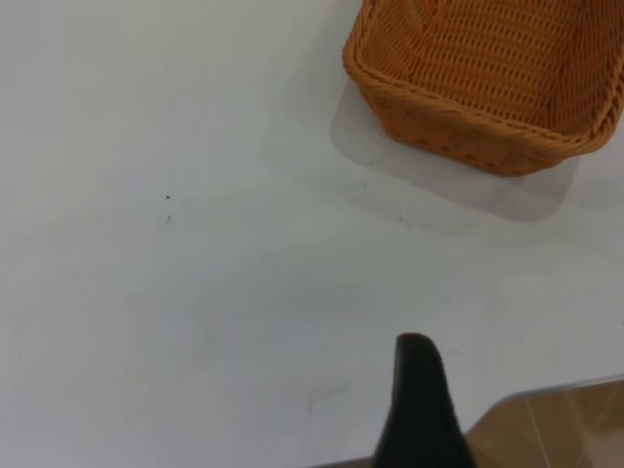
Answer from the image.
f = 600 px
closer to camera: the surface at (173, 187) or the surface at (486, 370)? Tell me briefly. Answer: The surface at (486, 370) is closest.
Checking: how far is the surface at (122, 110) from my camera right now? Tell me briefly. Answer: About 543 mm.
Need depth of the surface at (255, 122) from the camera. Tell me briefly. Answer: That's 533 mm.
